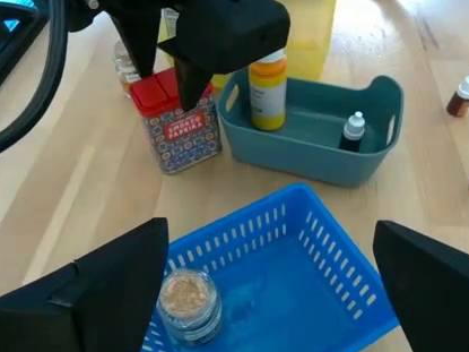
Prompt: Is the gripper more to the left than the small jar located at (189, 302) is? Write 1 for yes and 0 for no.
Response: 0

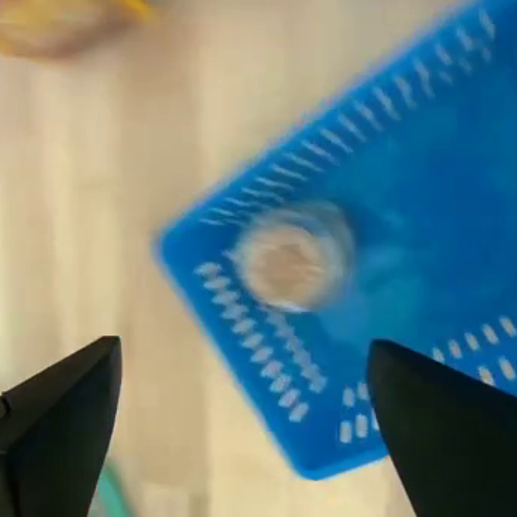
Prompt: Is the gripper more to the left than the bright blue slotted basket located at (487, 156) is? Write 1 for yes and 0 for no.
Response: 1

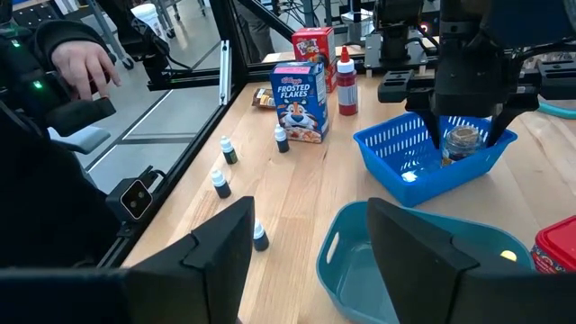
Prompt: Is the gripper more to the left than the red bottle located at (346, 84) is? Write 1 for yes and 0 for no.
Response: 1

